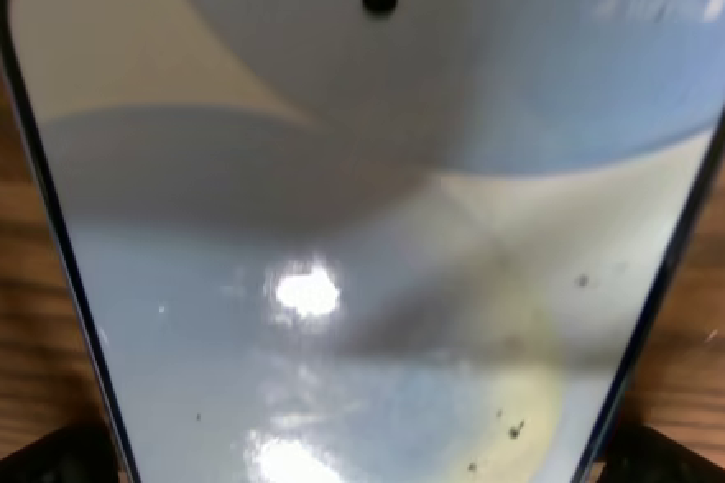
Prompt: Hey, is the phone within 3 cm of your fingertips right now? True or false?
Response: false

